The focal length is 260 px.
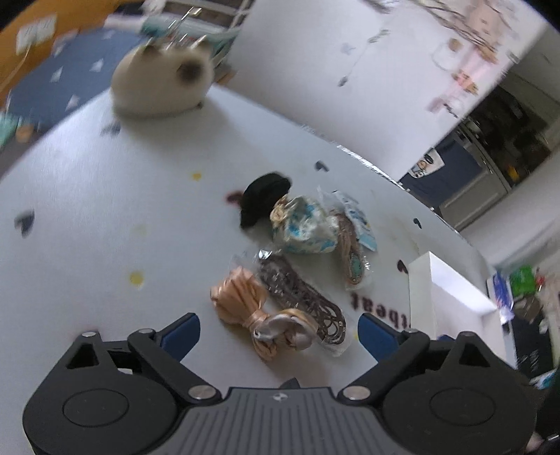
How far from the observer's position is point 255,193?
0.932 feet

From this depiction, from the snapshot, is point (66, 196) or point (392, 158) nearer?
point (66, 196)

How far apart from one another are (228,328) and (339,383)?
0.14 metres

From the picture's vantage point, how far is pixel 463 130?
7.031ft

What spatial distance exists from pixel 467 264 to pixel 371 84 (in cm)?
92.8

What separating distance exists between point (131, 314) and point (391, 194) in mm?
523

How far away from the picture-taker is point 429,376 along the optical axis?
0.06 m

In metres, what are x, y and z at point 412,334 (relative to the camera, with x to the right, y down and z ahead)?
(0.055, 0.032, 0.094)

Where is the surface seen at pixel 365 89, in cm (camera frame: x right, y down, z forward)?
(40.6, -78.8, 100.7)

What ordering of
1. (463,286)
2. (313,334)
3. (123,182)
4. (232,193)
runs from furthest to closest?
(463,286), (232,193), (123,182), (313,334)

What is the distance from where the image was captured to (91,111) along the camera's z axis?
278mm

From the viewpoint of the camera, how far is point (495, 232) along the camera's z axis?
1548 mm

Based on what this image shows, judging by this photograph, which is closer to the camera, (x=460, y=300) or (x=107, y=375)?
(x=107, y=375)

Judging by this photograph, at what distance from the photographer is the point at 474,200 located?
1869mm

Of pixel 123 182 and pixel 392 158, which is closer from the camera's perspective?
pixel 123 182

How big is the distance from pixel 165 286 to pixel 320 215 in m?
0.18

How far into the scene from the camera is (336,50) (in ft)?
2.88

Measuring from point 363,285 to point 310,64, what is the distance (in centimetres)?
111.3

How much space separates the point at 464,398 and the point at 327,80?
1.31 meters

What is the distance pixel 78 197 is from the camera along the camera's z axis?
0.725ft

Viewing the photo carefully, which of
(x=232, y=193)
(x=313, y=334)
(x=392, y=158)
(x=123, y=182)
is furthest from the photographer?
(x=392, y=158)

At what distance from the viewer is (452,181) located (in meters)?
1.32

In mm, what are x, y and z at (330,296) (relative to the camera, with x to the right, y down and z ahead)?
(61, 49, 308)
